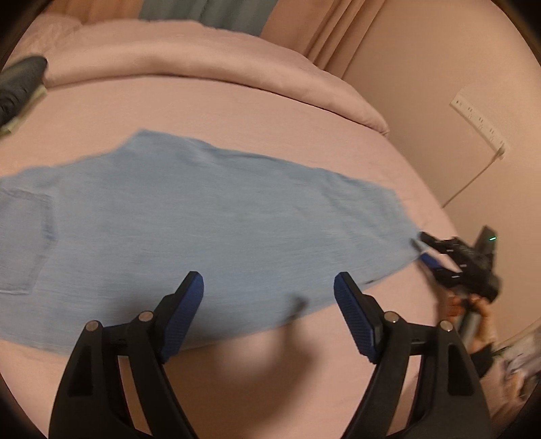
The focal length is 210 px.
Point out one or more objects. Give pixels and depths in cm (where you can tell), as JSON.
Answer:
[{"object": "dark folded garment", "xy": [18, 84]}, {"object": "power strip", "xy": [480, 123]}, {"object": "rolled pink duvet", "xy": [203, 64], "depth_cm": 35.2}]

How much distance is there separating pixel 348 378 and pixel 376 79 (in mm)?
1590

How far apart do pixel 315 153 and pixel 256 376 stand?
1.034 feet

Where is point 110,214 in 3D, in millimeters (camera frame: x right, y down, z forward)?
(-125, -5, 129)

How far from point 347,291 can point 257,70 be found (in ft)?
1.687

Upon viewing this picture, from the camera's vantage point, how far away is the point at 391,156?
0.558m

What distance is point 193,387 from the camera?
0.088 meters

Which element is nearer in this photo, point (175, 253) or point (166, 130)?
point (175, 253)

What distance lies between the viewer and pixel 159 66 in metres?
0.312

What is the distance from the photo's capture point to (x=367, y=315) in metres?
0.073

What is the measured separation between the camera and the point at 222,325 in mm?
120

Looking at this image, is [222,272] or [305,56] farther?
[305,56]

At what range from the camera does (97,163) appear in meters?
0.150

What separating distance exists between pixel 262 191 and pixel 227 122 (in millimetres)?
161

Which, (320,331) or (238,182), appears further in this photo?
(238,182)

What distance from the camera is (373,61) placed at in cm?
102.4

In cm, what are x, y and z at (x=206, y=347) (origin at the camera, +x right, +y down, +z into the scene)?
(-4.0, 8.0, 11.0)

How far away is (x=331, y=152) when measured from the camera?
35.7 cm
